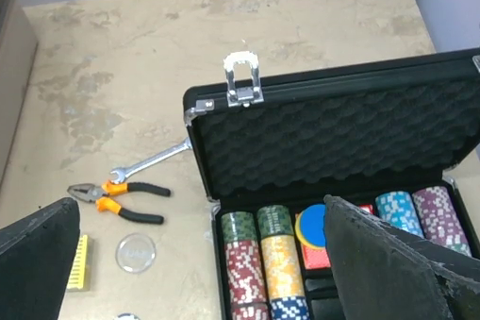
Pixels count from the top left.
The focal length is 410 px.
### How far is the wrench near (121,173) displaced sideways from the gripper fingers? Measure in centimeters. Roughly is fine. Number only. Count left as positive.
11

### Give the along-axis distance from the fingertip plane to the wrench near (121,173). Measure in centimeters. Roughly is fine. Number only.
28

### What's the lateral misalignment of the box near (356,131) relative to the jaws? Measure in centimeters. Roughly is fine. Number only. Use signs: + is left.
-15

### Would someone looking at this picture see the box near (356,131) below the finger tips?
no

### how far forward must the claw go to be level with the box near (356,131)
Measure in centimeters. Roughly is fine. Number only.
19

